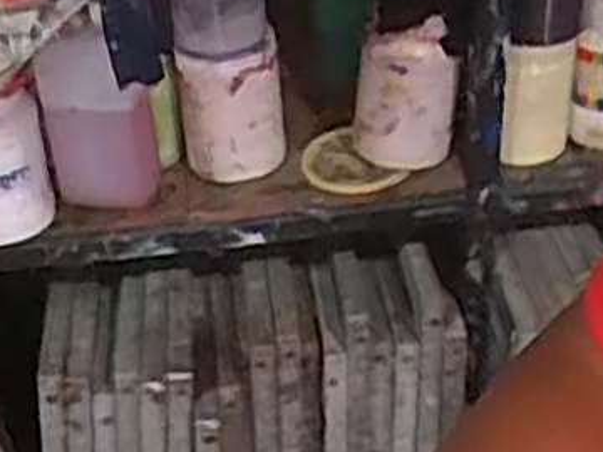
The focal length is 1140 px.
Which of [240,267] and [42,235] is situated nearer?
[42,235]

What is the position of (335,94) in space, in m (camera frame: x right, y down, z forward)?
(0.036, -0.138, 1.203)

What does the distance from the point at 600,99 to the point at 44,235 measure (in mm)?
557

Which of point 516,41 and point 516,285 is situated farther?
point 516,285

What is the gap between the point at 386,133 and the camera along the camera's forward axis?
1.107 meters

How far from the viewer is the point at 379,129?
1110 millimetres

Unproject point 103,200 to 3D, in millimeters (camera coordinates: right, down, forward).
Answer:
(-194, -25, 1109)

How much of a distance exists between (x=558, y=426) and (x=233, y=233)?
2.654 ft

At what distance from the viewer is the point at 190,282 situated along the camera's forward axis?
1.230 meters

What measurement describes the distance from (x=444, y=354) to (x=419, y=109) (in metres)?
0.274

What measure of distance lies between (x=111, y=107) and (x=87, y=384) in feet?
0.936

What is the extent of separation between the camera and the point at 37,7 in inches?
29.97

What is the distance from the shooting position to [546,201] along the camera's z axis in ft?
3.801

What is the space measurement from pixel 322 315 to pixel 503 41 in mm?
356

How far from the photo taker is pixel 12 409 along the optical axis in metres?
1.187

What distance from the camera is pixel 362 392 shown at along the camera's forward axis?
48.60 inches

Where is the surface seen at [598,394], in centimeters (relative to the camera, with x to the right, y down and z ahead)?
(8.9, 5.1, 35.1)

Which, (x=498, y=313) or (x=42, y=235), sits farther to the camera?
(x=498, y=313)

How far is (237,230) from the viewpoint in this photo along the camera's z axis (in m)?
1.140

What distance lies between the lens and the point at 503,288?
47.10 inches

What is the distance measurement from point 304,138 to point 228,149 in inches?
3.93
